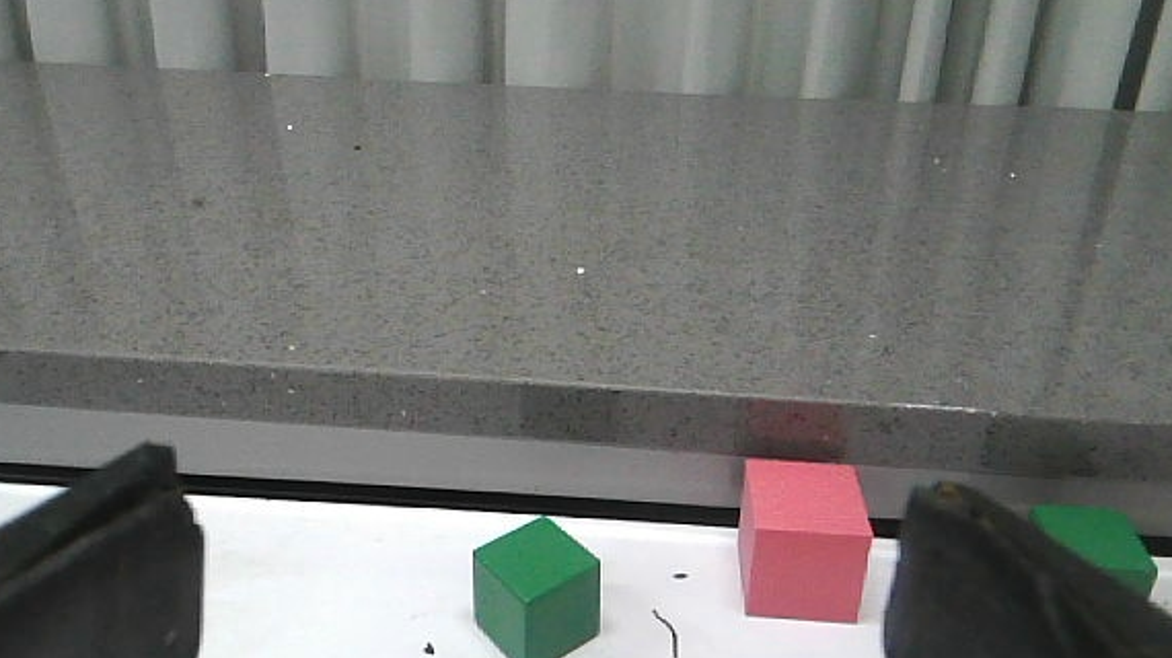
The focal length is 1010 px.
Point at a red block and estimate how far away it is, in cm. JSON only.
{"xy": [802, 535], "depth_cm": 51.9}
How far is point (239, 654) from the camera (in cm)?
51.9
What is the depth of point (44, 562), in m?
0.076
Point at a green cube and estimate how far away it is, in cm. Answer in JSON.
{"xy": [533, 576], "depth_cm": 50.2}
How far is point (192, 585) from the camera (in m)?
0.097
